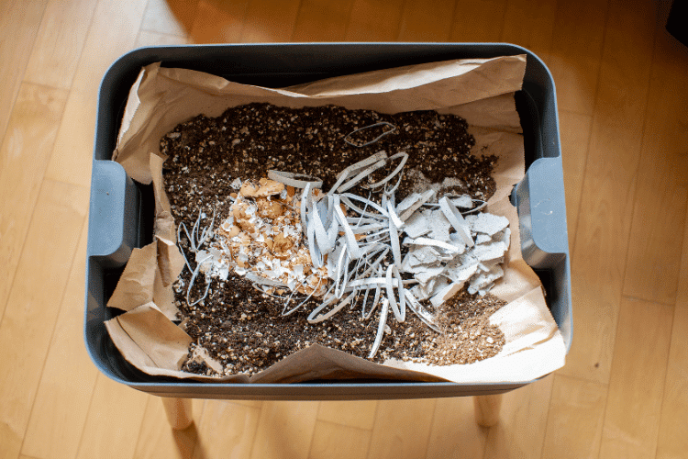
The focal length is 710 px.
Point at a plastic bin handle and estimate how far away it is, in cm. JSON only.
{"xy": [543, 213], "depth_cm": 77.0}
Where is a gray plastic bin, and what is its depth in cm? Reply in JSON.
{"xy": [286, 69], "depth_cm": 84.8}
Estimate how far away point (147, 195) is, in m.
0.862
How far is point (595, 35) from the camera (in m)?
1.087
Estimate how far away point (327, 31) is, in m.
1.095
